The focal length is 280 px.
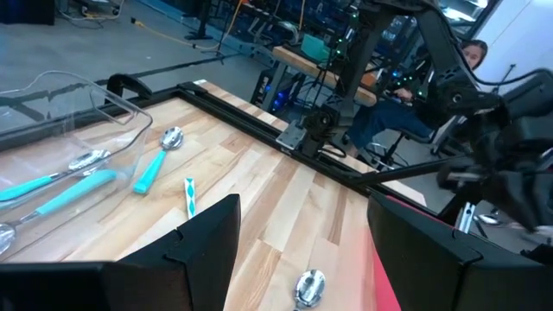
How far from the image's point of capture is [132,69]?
2.650 meters

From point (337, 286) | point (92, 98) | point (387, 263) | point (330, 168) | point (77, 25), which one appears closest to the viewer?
point (387, 263)

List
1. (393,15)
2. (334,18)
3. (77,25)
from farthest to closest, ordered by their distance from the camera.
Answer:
1. (334,18)
2. (77,25)
3. (393,15)

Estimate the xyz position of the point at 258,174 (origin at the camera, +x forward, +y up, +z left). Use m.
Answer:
(0.576, -0.034, 0.042)

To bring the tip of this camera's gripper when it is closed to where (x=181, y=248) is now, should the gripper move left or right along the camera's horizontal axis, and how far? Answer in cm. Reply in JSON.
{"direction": "left", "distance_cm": 3.3}

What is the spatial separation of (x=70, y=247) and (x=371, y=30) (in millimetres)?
594

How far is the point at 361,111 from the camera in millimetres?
2268

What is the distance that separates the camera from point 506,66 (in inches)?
164.57

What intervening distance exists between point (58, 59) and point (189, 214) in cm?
266.5

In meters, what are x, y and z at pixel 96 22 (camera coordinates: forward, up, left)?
(3.255, 1.593, 2.154)

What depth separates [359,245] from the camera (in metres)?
0.516

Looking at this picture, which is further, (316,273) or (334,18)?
(334,18)

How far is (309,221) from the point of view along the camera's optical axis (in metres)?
0.516

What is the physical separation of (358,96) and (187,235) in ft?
6.348

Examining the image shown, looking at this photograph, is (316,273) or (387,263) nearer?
(387,263)

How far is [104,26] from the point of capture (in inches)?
128.06

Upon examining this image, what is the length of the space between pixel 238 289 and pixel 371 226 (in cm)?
29.6

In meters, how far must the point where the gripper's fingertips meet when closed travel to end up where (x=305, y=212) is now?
0.436

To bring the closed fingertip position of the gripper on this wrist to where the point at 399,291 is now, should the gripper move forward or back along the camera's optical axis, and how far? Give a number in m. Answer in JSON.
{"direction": "back", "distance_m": 0.025}

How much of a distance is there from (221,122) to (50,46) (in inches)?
104.20

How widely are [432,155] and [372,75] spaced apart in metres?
2.243

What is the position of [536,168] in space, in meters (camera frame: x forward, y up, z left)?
(0.363, -0.013, -0.337)

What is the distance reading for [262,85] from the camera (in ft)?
8.580

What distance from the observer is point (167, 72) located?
9.476 feet

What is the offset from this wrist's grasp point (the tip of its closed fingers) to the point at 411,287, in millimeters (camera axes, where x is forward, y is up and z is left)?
(-31, -17, -27)

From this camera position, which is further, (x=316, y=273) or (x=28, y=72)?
(x=28, y=72)

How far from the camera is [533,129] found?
1.154 feet
